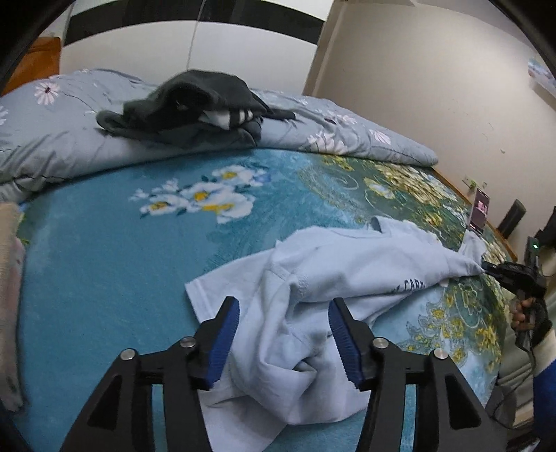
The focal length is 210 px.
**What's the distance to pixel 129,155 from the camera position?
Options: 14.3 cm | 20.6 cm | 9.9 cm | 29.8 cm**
29.8 cm

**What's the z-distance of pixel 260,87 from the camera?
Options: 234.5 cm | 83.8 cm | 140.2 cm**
140.2 cm

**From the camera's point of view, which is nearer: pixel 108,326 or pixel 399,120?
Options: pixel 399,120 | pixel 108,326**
pixel 108,326

